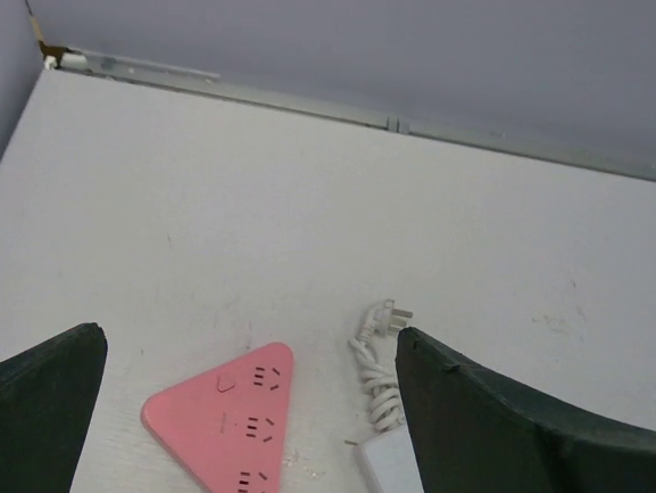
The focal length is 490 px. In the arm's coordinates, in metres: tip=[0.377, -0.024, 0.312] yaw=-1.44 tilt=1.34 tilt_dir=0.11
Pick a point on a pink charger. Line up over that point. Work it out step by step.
Pink charger: at (216, 418)
Going straight down, the gripper lands at: (225, 447)
Offset right in the image ≈ -0.008 m
Offset up in the image ≈ 0.021 m
Image right, in the arm's axes = (cos(yaw), sin(yaw)) = (cos(-1.44), sin(-1.44)) = (0.130, -0.991)
Image up, in the arm's axes = (-sin(yaw), cos(yaw)) = (0.991, 0.130)
Move = offset right · image right + offset up · image up = -0.008 · (0.130, -0.991) + 0.021 · (0.991, 0.130) = (0.020, 0.011) m
New position = tip + move = (0.377, -0.024) + (0.020, 0.011) = (0.397, -0.013) m
Length of the move = √(0.020² + 0.011²) = 0.023 m
Lined up before the move (within 0.02 m)? 0.023 ≥ 0.02, so no
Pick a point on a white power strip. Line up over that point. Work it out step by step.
White power strip: at (383, 454)
Going straight down, the gripper lands at: (225, 447)
Offset right in the image ≈ 0.137 m
Offset up in the image ≈ 0.001 m
Image right, in the arm's axes = (cos(yaw), sin(yaw)) = (cos(-1.44), sin(-1.44)) = (0.130, -0.991)
Image up, in the arm's axes = (-sin(yaw), cos(yaw)) = (0.991, 0.130)
Move = offset right · image right + offset up · image up = 0.137 · (0.130, -0.991) + 0.001 · (0.991, 0.130) = (0.019, -0.136) m
New position = tip + move = (0.377, -0.024) + (0.019, -0.136) = (0.396, -0.160) m
Length of the move = √(0.019² + (-0.136)²) = 0.137 m
Lined up before the move (within 0.02 m)? 0.137 ≥ 0.02, so no
